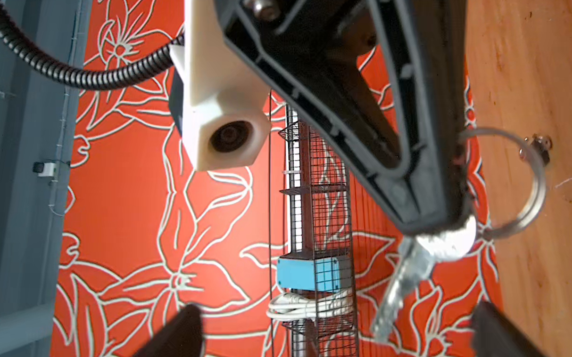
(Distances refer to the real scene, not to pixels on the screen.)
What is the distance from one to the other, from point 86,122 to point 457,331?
0.948 m

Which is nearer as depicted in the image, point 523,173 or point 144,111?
point 523,173

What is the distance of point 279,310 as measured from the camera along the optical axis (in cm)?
60.7

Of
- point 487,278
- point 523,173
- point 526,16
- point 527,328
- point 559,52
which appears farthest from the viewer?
point 487,278

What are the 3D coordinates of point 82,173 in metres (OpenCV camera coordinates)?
(-0.475, -0.020, 0.849)

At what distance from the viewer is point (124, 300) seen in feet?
2.580

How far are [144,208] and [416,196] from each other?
80.2 centimetres

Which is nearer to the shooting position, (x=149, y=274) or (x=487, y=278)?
(x=487, y=278)

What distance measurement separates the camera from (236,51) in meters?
0.097

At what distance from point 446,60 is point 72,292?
946 mm

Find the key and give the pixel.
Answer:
(401, 286)

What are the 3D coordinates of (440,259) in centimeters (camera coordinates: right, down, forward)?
(3.6, 1.7, 7.0)

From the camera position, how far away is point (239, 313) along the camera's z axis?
71.0cm

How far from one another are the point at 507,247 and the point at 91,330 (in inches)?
33.92

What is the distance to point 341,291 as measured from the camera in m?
0.525

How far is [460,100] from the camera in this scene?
0.213 ft

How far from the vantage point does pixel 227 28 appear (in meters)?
0.095

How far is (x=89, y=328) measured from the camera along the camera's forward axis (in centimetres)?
80.5
